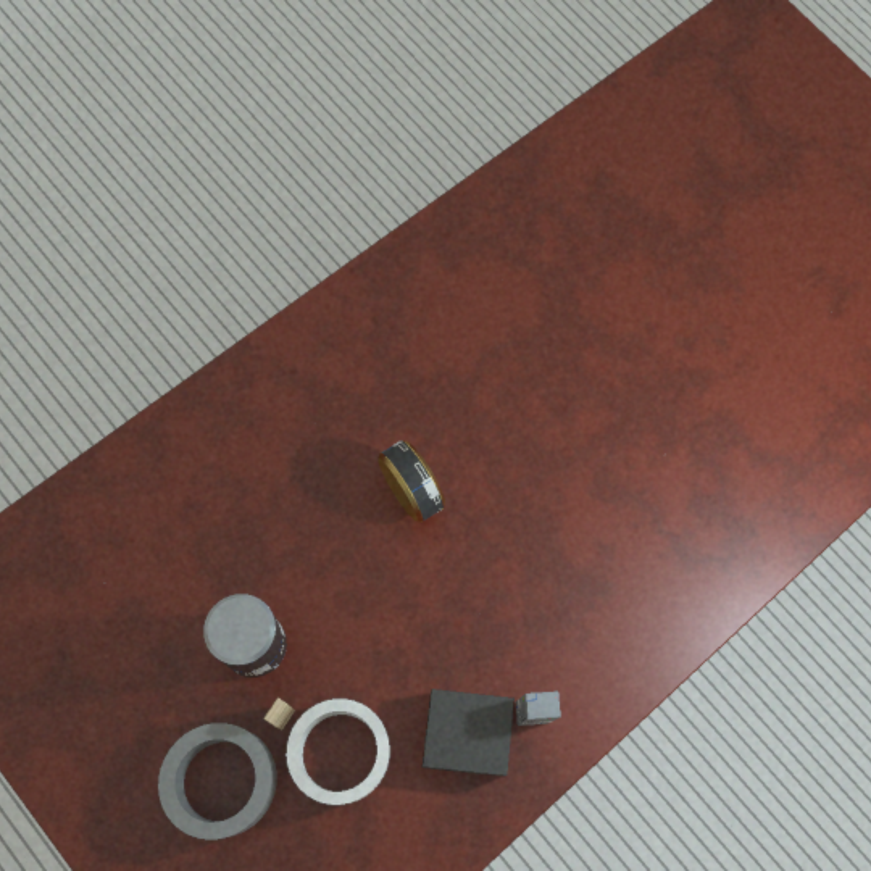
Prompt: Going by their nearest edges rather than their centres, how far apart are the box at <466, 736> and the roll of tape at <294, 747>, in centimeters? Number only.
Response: 3

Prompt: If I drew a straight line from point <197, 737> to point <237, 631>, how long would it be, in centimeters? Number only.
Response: 13

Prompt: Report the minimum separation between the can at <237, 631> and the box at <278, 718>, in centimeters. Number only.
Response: 4

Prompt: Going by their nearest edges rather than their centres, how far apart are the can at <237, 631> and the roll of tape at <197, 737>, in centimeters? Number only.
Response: 5

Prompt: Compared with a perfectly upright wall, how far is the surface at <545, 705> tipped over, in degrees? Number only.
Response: 90

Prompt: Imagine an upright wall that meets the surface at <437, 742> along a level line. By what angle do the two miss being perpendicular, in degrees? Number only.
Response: 0

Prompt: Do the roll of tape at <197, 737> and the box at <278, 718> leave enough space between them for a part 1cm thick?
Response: yes

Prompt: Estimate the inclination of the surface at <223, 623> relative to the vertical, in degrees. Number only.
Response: 90

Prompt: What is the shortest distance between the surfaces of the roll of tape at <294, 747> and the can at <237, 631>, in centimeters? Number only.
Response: 6

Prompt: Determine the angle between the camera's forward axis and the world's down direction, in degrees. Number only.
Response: 18

